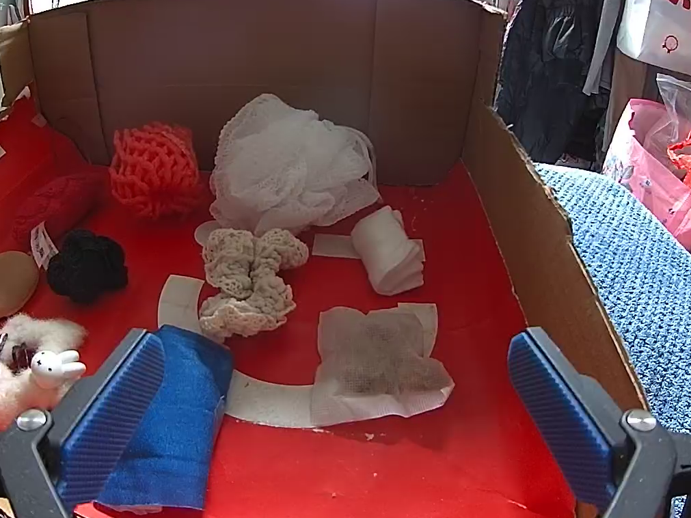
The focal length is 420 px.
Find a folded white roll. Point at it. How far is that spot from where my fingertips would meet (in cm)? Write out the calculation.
Where the fingertips would meet: at (338, 327), depth: about 12.9 cm
Folded white roll: at (389, 254), depth: about 20.9 cm
Ahead = object depth - fingertip depth = 20.9 - 12.9 = 8.0 cm
Right of the fingertips: about 2.6 cm
Down from the fingertips: about -1.5 cm
Total distance = sqrt(ahead^2 + right^2 + down^2) = sqrt(8.0^2 + 2.6^2 + (-1.5)^2) = 8.5 cm
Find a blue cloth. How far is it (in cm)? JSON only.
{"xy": [170, 428], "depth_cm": 12.1}
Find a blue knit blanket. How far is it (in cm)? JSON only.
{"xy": [676, 326], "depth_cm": 18.3}
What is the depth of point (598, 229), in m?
0.271
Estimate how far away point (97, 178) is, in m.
0.251
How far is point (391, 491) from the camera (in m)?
0.120
